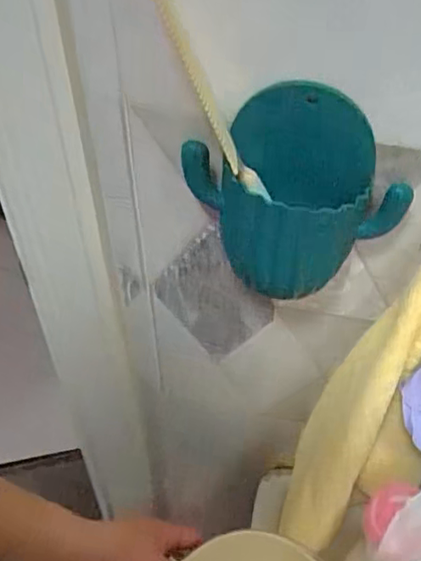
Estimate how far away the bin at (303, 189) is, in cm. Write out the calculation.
Endpoints: (239, 109), (341, 267)
Real size ≈ 11.8 cm
Size in pixels = √((341 - 239)² + (267 - 109)²) = 188 px
Focal length ≈ 590 px
Distance from the camera = focal length · real size / size in pixels = 590 · 11.8 / 188 = 37.0 cm
